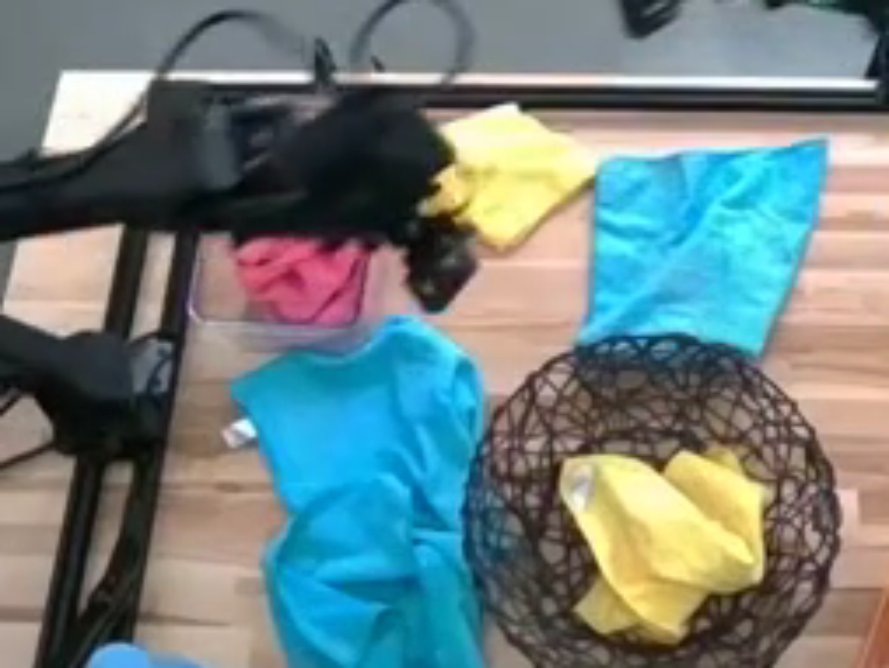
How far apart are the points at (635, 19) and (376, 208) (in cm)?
23.5
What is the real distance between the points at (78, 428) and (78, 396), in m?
0.039
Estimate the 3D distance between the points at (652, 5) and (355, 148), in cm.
20.8
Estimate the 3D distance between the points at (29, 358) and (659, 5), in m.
0.545
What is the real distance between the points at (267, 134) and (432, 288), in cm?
16.5
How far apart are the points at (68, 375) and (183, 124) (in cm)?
30.3
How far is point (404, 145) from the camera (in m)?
0.719
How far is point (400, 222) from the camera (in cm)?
82.8
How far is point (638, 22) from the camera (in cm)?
70.6
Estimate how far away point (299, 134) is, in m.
0.714
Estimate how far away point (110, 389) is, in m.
0.906
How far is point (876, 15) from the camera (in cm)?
66.3
